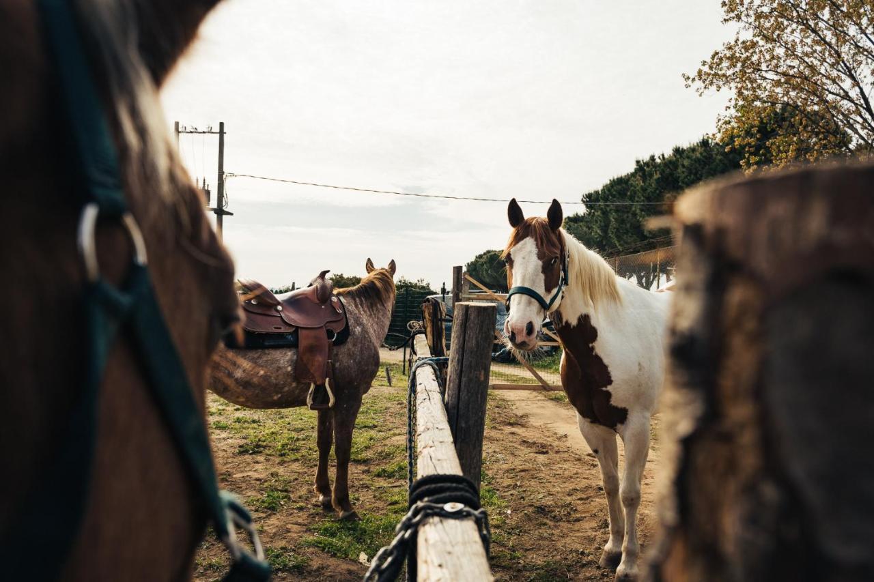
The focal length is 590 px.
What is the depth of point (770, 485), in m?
0.635
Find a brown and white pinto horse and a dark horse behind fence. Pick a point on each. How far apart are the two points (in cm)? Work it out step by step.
Brown and white pinto horse: pixel (593, 354), depth ≈ 290.4 cm
Dark horse behind fence: pixel (347, 379), depth ≈ 392.5 cm
Offset across the image ≈ 138.9 cm
Depth offset = 392.5 - 290.4 = 102.1 cm
Distance = √(offset across the image² + depth offset²) = √(138.9² + 102.1²) = 172.4 cm
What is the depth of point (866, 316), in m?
0.612
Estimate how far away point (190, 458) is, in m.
0.830
